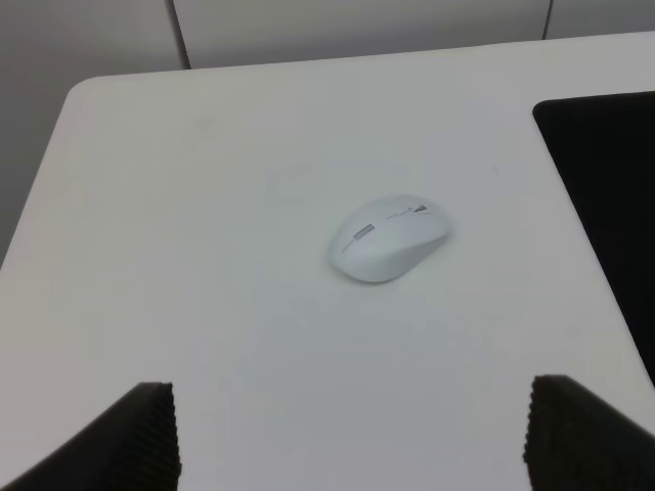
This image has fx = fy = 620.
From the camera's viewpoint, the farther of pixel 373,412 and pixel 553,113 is pixel 553,113.
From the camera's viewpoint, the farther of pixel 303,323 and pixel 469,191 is pixel 469,191.
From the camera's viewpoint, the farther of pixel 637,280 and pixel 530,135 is pixel 530,135.
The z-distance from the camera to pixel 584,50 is 61 centimetres.
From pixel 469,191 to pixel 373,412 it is 20 centimetres.
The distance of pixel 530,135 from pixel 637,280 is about 16 centimetres.
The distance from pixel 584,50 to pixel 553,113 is 11 centimetres.
